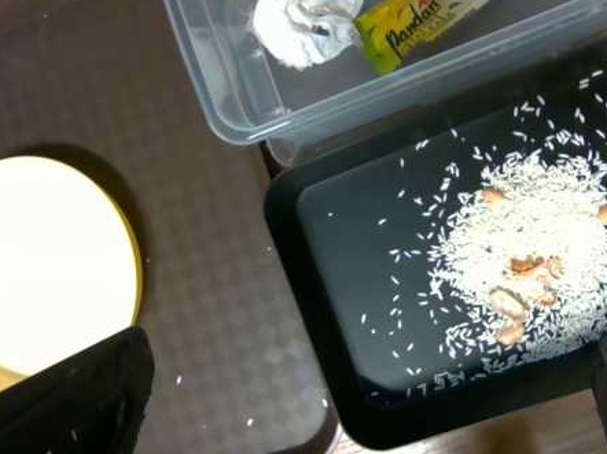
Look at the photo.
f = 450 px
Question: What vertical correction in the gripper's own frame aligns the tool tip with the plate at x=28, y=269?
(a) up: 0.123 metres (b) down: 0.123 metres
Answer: b

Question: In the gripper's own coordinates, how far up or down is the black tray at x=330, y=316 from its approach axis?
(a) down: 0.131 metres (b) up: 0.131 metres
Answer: a

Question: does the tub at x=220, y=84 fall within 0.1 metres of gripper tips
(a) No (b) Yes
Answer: a

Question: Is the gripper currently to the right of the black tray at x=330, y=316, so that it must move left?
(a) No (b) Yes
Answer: b

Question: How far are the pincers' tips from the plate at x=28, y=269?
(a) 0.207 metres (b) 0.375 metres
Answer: b

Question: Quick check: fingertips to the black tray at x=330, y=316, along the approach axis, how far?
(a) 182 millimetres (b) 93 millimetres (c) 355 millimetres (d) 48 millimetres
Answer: a

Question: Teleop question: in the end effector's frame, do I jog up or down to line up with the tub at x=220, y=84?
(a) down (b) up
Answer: b

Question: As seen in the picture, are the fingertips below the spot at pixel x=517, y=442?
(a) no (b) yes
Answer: a

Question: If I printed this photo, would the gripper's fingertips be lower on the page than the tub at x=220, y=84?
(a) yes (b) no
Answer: a

